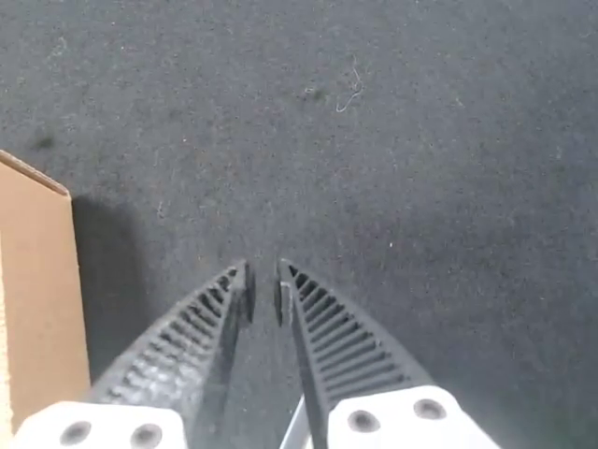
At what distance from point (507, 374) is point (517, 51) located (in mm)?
141

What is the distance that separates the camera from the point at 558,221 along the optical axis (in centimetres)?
17.2

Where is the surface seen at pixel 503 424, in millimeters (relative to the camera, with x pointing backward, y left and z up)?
(-156, -77, -75)

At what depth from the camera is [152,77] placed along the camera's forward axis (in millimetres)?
217

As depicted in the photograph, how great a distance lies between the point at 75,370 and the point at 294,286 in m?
0.107

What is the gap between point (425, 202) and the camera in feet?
0.595

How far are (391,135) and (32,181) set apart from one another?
154 mm

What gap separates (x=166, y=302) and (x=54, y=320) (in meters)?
0.042

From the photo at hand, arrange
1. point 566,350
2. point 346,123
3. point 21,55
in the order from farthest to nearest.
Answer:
point 21,55 → point 346,123 → point 566,350

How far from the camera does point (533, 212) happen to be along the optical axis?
17.4cm

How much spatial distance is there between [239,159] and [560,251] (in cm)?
14.1

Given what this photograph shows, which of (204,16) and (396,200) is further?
(204,16)

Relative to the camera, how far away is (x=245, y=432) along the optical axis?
167mm

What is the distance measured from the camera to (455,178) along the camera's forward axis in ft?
0.598

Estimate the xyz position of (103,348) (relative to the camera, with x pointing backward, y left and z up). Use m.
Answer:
(-0.183, 0.082, -0.056)

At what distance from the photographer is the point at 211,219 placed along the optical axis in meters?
0.192

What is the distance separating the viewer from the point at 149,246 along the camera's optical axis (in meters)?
0.193

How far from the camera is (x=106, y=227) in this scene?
19.8 cm

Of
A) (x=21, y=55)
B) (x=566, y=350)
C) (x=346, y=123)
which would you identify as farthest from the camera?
(x=21, y=55)

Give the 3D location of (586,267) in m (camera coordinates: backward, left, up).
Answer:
(-0.166, -0.115, -0.019)

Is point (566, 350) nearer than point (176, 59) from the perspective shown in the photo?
Yes

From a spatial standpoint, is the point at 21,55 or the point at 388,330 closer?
the point at 388,330
